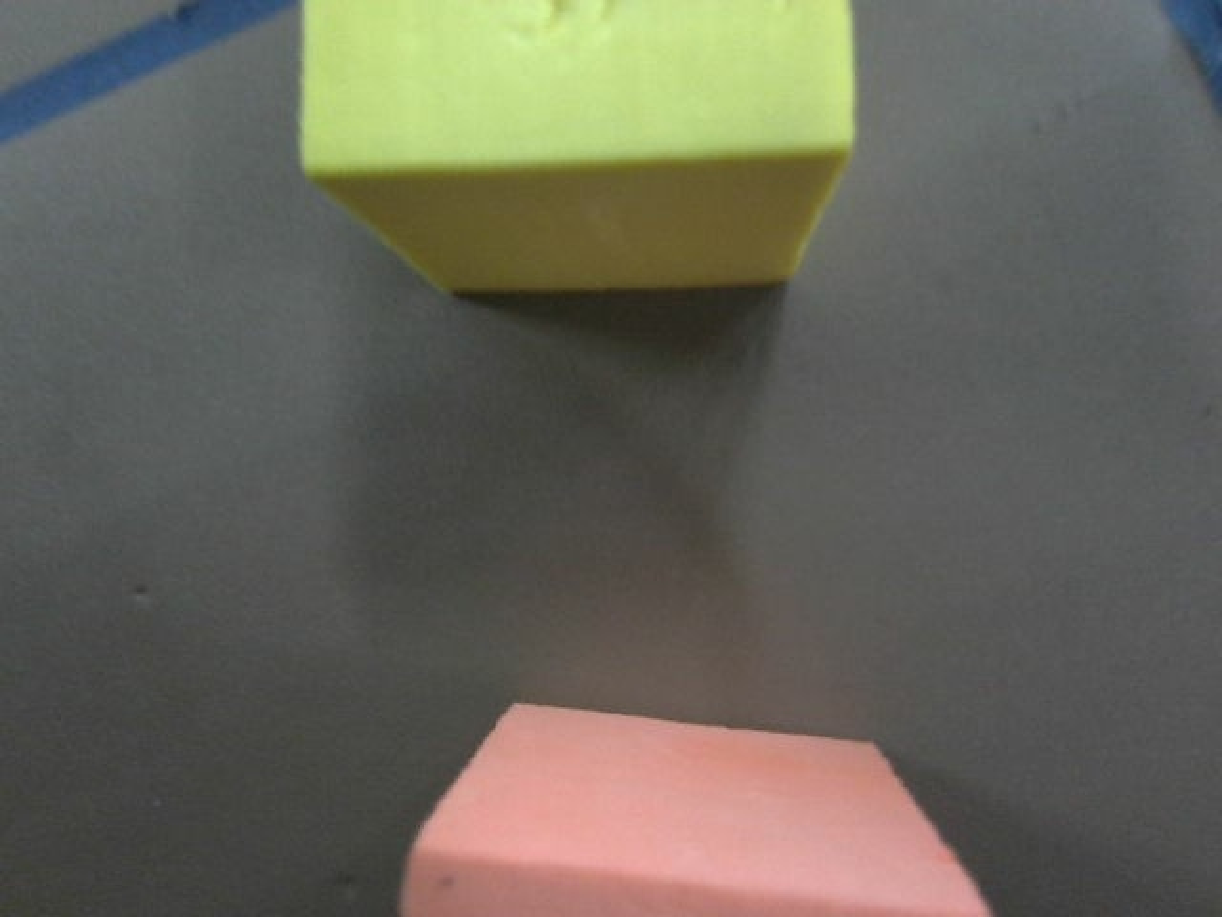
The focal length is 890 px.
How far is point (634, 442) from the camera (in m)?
0.156
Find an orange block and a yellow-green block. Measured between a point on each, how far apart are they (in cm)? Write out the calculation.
Orange block: at (688, 820), depth ≈ 10.9 cm
Yellow-green block: at (573, 134), depth ≈ 9.8 cm
Difference in the image plane ≈ 8.1 cm
Depth difference = 10.9 - 9.8 = 1.1 cm
Distance = √(difference in the image plane² + depth difference²) = √(8.1² + 1.1²) = 8.2 cm
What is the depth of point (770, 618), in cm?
15.2
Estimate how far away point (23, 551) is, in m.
0.167
